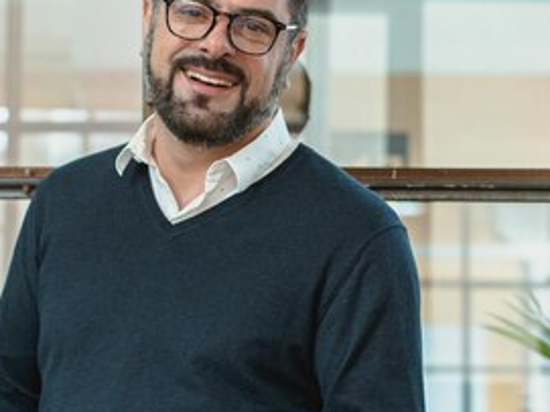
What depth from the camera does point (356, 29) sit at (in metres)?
3.27

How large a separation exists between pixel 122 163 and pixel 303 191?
202mm

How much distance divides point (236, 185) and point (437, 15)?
9.79 feet

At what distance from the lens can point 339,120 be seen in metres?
2.18

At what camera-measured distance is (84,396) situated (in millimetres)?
1435

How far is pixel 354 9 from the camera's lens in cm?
325

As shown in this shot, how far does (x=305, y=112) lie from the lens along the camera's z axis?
203 cm

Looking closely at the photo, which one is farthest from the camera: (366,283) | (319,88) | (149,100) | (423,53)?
(423,53)

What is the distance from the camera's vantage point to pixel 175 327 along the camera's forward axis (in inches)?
56.0

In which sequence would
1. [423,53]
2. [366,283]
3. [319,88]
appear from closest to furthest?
[366,283] < [319,88] < [423,53]

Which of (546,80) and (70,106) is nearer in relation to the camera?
(70,106)

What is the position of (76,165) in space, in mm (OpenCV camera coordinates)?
(-212, -43, 1598)

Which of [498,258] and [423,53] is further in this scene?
[423,53]

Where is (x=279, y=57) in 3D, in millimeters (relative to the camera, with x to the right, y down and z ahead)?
(5, -150, 1504)

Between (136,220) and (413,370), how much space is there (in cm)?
32

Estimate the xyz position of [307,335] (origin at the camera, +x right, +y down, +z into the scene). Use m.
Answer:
(0.03, 0.13, 1.43)

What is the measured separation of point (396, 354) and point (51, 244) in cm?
39

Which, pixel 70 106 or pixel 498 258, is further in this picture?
pixel 498 258

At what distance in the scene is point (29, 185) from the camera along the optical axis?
5.80 ft

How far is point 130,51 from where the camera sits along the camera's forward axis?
83.2 inches

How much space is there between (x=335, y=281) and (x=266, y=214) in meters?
0.10

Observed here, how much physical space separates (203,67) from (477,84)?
7.99 ft

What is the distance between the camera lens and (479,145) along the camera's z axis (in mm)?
2160
